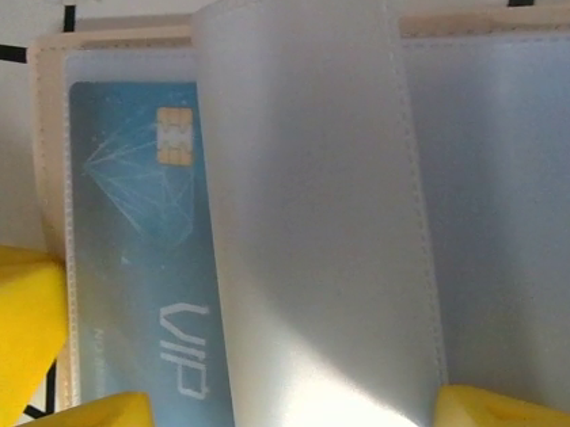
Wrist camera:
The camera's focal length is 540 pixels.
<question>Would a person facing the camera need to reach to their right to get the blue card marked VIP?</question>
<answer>yes</answer>
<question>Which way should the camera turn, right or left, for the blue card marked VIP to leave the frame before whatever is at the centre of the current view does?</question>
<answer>right</answer>
